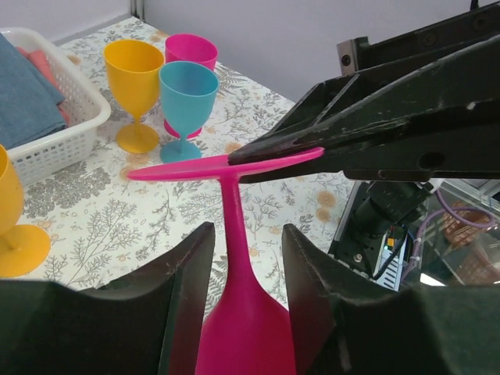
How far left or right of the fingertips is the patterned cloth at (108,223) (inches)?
Roughly 8.2 inches to the left.
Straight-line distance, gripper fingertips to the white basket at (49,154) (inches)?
I'd put it at 15.4 inches.
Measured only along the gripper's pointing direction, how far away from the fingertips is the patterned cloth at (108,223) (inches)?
It's 6.7 inches.
